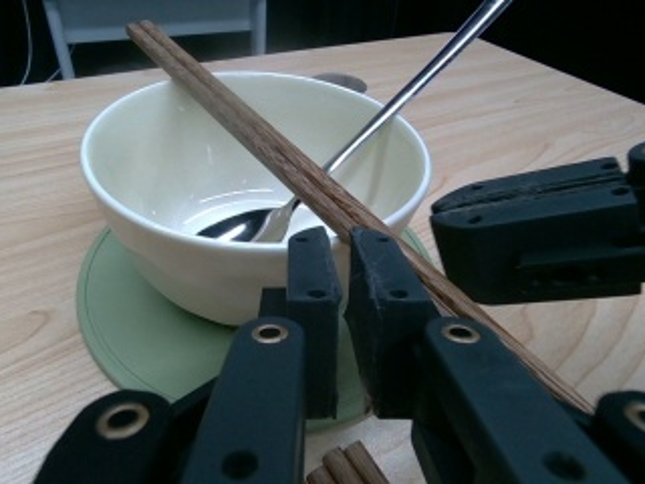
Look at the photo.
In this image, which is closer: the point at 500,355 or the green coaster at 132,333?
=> The point at 500,355
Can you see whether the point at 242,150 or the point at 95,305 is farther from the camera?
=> The point at 242,150
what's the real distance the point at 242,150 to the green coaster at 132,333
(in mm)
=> 99 mm
